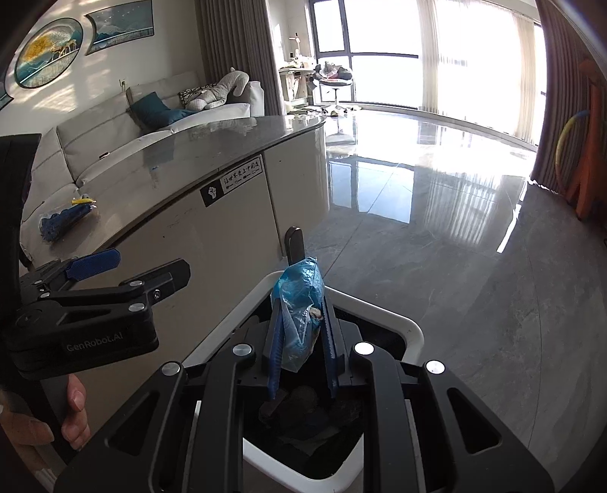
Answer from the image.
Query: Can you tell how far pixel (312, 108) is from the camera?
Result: approximately 306.2 cm
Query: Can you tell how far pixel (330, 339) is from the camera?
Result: approximately 8.3 cm
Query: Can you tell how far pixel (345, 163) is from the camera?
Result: approximately 137.1 cm
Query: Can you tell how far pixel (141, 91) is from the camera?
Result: approximately 134.3 cm
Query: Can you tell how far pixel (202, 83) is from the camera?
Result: approximately 194.7 cm
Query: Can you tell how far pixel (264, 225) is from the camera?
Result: approximately 41.2 cm
